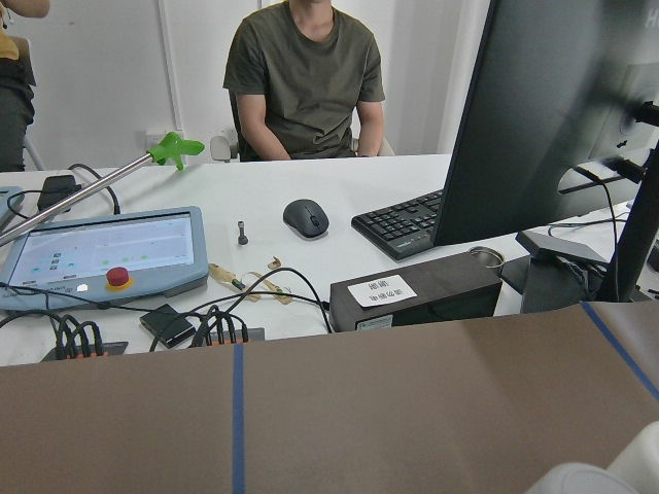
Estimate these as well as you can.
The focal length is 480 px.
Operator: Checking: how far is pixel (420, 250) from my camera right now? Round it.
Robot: That's 32 inches.
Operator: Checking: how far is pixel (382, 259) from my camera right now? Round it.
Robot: That's 32 inches.
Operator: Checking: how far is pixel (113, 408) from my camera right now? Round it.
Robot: That's 17 inches.
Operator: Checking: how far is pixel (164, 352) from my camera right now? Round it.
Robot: That's 19 inches.
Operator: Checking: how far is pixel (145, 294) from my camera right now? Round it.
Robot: That's 27 inches.
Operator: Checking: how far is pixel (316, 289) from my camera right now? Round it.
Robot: That's 29 inches.
